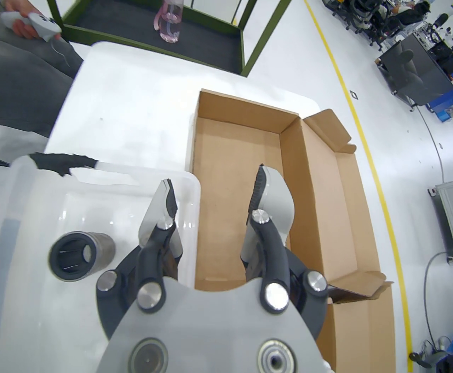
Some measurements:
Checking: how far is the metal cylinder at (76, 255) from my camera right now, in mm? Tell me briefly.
Around 192 mm.

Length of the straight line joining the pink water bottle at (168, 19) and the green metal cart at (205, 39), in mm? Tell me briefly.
Straight line: 179 mm.

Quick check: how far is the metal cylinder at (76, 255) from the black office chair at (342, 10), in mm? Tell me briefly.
Just about 5055 mm.

